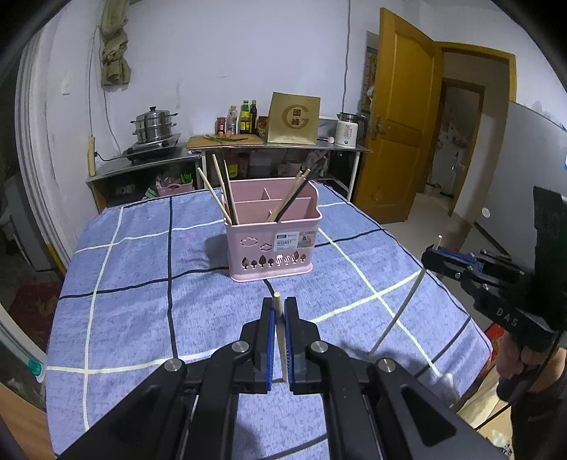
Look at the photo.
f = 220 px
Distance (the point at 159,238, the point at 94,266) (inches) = 7
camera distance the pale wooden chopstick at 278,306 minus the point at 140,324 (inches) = -6
